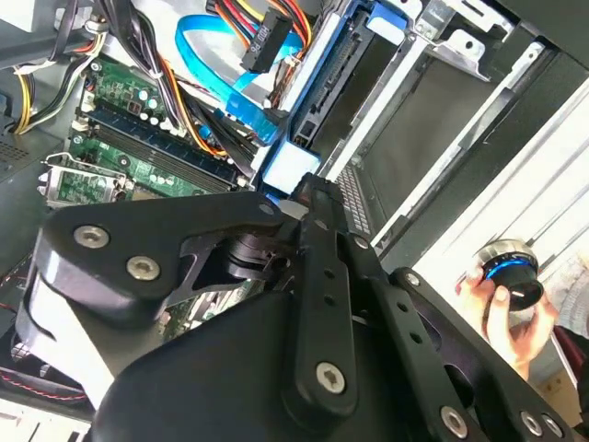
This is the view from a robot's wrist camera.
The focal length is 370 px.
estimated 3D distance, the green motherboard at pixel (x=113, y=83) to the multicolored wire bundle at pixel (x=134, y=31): 3.7 inches
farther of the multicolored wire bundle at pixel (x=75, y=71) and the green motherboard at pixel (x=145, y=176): the green motherboard
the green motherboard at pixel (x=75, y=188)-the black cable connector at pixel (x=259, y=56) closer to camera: the black cable connector
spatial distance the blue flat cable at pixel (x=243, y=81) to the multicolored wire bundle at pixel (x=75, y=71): 6.1 inches
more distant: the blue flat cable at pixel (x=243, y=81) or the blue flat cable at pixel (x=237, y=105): the blue flat cable at pixel (x=243, y=81)
